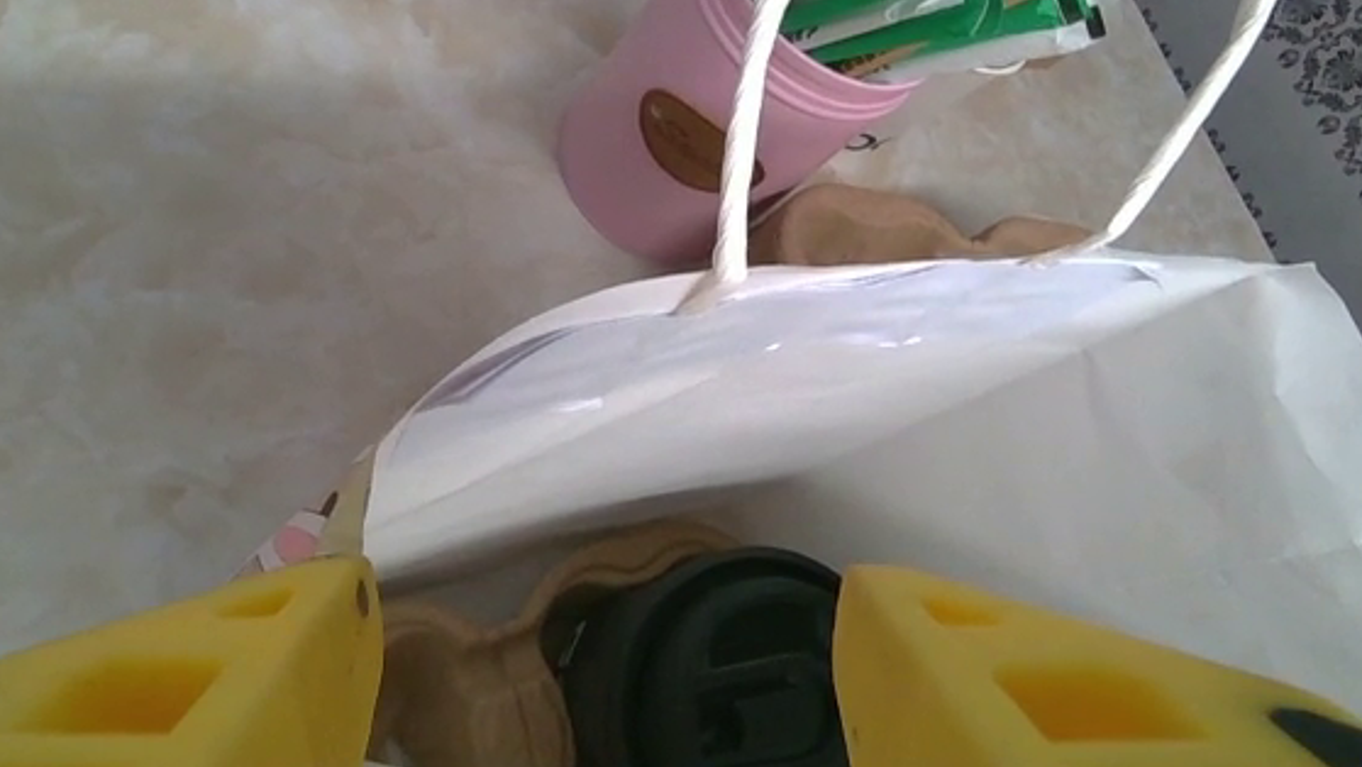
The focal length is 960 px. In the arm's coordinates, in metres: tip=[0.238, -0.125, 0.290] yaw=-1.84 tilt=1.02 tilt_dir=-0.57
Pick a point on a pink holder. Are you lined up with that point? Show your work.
Pink holder: pixel (679, 103)
Where the gripper would land if lowered vertically: (250, 723)
Error right in the picture ≈ 0.111 m
Error up in the picture ≈ 0.217 m
Picture right, in the arm's axes = (cos(yaw), sin(yaw)) = (cos(-1.84), sin(-1.84)) = (-0.266, -0.964)
Picture up, in the arm's axes = (-sin(yaw), cos(yaw)) = (0.964, -0.266)
Move = error right × picture right + error up × picture up = 0.111 × (-0.266, -0.964) + 0.217 × (0.964, -0.266) = (0.180, -0.165) m
New position = tip + move = (0.238, -0.125) + (0.180, -0.165) = (0.418, -0.290) m
Distance to move = √(0.180² + (-0.165)²) = 0.244 m
Lined up (within 0.02 m)? 0.244 ≥ 0.02, so no
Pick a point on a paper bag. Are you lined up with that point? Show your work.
Paper bag: pixel (936, 399)
Where the gripper would land if lowered vertically: (250, 723)
Error right in the picture ≈ 0.144 m
Error up in the picture ≈ 0.077 m
Picture right, in the arm's axes = (cos(yaw), sin(yaw)) = (cos(-1.84), sin(-1.84)) = (-0.266, -0.964)
Picture up, in the arm's axes = (-sin(yaw), cos(yaw)) = (0.964, -0.266)
Move = error right × picture right + error up × picture up = 0.144 × (-0.266, -0.964) + 0.077 × (0.964, -0.266) = (0.036, -0.159) m
New position = tip + move = (0.238, -0.125) + (0.036, -0.159) = (0.274, -0.284) m
Distance to move = √(0.036² + (-0.159)²) = 0.163 m
Lined up (within 0.02 m)? 0.163 ≥ 0.02, so no
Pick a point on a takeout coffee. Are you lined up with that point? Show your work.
Takeout coffee: pixel (716, 702)
Where the gripper would land if lowered vertically: (250, 723)
Error right in the picture ≈ 0.102 m
Error up in the picture ≈ 0.003 m
Picture right, in the arm's axes = (cos(yaw), sin(yaw)) = (cos(-1.84), sin(-1.84)) = (-0.266, -0.964)
Picture up, in the arm's axes = (-sin(yaw), cos(yaw)) = (0.964, -0.266)
Move = error right × picture right + error up × picture up = 0.102 × (-0.266, -0.964) + 0.003 × (0.964, -0.266) = (-0.024, -0.099) m
New position = tip + move = (0.238, -0.125) + (-0.024, -0.099) = (0.214, -0.224) m
Distance to move = √((-0.024)² + (-0.099)²) = 0.102 m
Lined up (within 0.02 m)? 0.102 ≥ 0.02, so no
